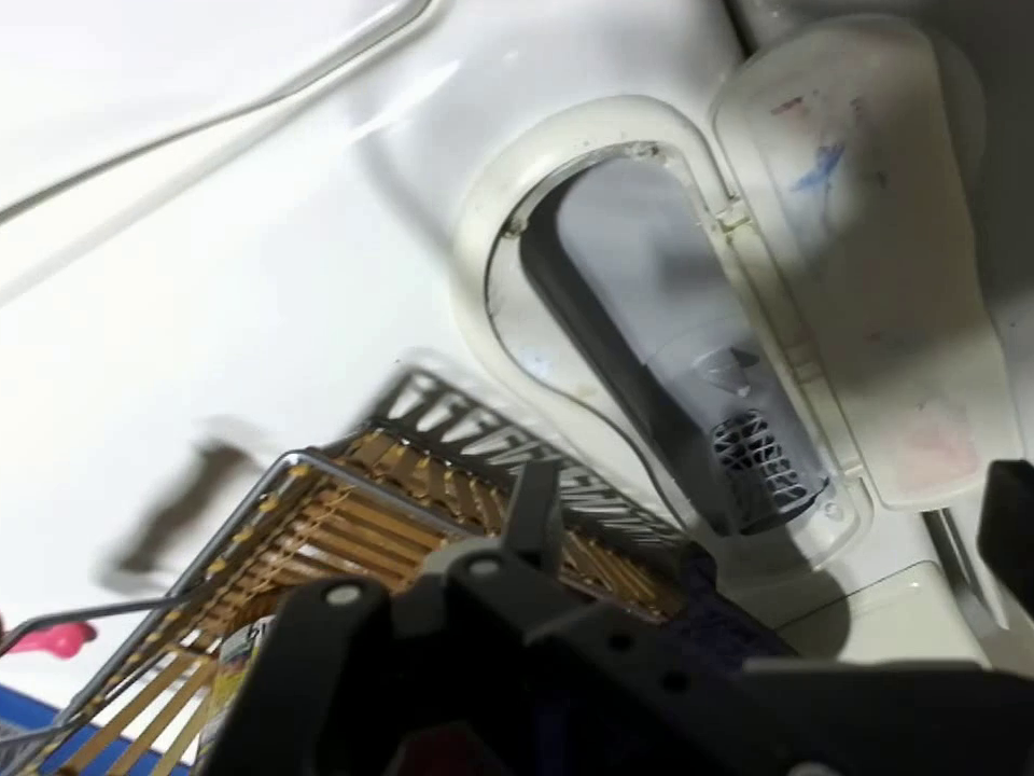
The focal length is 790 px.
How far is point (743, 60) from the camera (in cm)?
31.5
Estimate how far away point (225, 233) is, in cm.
32.1
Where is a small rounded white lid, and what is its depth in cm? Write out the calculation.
Location: (869, 290)
Edges: (792, 299), (972, 230)
Apparent span = sqrt((972 - 792)**2 + (299 - 230)**2) = 193 px
True span ~ 8.6 cm
Depth = focal length * true span / apparent span = 790 * 8.6 / 193 = 35.2 cm
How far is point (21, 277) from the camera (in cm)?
31.7
